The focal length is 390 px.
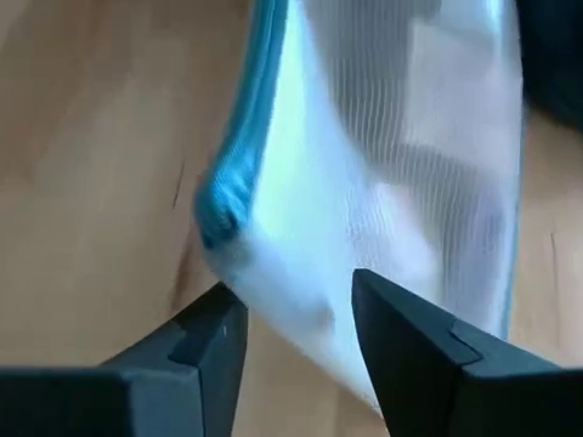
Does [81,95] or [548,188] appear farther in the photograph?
[548,188]

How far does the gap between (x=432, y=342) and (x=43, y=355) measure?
0.417 feet

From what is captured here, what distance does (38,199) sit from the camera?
0.138 metres

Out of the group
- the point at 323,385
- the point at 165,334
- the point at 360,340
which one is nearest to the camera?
the point at 165,334

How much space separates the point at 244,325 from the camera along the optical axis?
0.299 feet

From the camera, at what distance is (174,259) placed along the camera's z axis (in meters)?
0.158

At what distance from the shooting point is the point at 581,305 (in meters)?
0.303

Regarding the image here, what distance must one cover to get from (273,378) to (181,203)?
8.5cm

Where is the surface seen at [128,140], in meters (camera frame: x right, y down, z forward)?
(-0.068, -0.033, 0.160)

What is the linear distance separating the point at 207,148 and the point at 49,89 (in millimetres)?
67

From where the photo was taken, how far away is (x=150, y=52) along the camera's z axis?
0.174 meters

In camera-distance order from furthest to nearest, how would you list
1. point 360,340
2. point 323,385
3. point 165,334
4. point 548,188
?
point 548,188 → point 323,385 → point 360,340 → point 165,334

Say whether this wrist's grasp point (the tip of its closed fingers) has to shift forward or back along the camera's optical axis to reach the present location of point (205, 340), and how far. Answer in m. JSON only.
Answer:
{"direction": "back", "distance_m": 0.045}

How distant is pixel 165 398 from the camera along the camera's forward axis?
4.2 centimetres

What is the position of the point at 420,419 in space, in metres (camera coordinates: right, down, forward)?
(0.023, 0.036, 0.071)

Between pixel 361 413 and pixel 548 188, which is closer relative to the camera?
pixel 361 413

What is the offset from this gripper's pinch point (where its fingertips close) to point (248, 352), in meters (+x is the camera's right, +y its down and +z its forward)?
(-0.022, 0.038, 0.055)

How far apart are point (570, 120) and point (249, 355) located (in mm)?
325

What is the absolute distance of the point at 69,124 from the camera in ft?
0.491

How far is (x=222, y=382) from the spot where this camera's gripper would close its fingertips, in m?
0.044

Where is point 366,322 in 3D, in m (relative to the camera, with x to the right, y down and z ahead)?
(0.018, 0.025, 0.095)

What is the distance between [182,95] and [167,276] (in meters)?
0.083

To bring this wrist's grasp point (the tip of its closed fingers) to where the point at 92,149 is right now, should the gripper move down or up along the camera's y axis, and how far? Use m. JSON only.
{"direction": "up", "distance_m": 0.046}

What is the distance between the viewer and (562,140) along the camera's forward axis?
0.348 metres

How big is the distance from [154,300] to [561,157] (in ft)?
1.142

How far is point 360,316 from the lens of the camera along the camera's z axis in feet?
0.326

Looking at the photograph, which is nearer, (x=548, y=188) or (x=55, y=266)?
(x=55, y=266)
